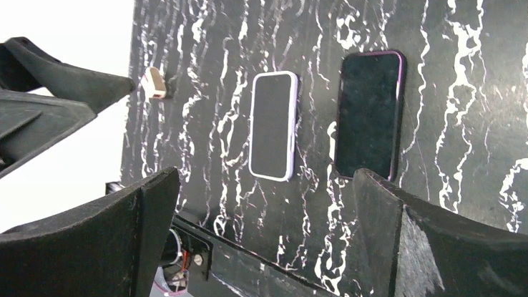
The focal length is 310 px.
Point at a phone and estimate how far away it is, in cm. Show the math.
Position in the image: (374, 70)
Edges: (339, 111), (401, 116)
Span in the image = √((401 − 339)² + (116 − 111)²) = 62 px
True span ≈ 7.3 cm
Depth = focal length × true span / span in the image = 310 × 7.3 / 62 = 36.5 cm
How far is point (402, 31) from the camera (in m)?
0.343
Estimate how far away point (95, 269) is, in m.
0.081
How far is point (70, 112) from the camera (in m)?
0.227
